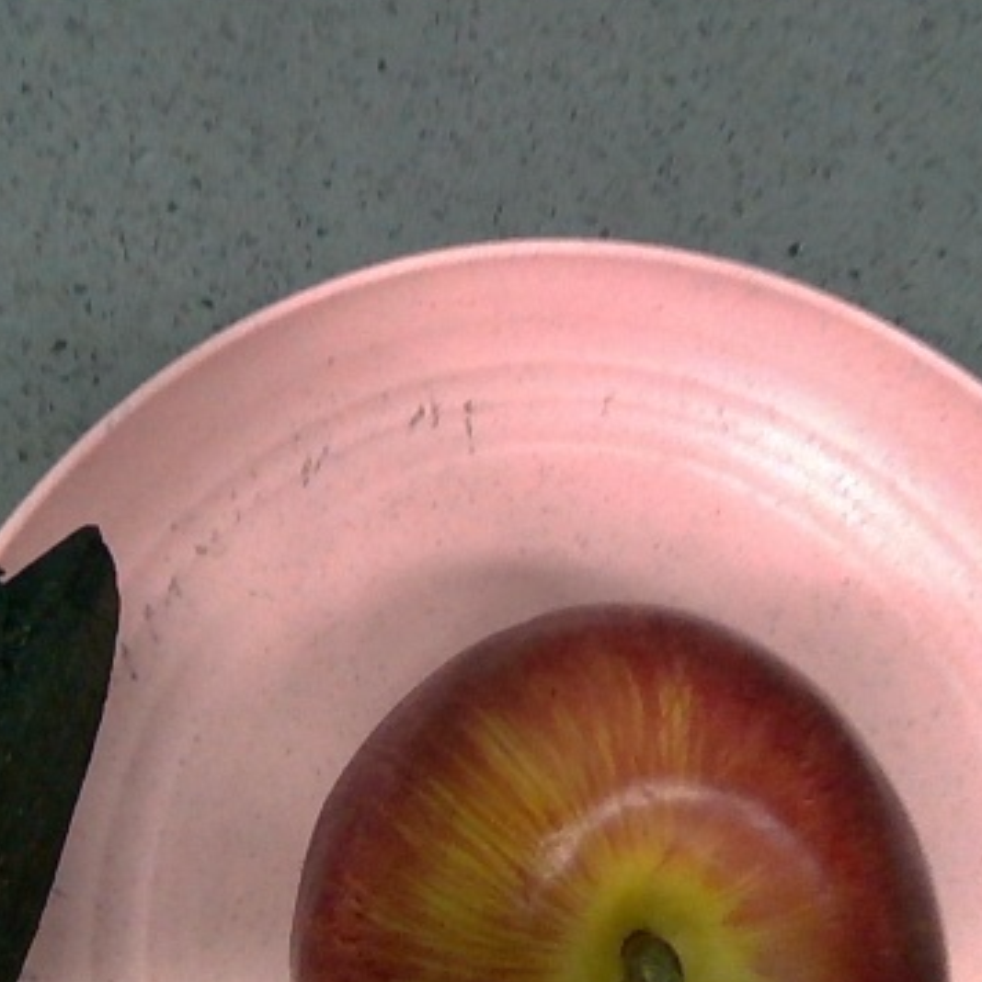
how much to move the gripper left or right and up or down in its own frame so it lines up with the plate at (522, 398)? right: 0.1 centimetres, down: 4.1 centimetres
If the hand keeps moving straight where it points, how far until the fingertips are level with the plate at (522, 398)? 9.7 centimetres
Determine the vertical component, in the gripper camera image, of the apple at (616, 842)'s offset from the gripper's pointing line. down: 3.4 centimetres
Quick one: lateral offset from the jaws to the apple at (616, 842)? right: 0.6 centimetres
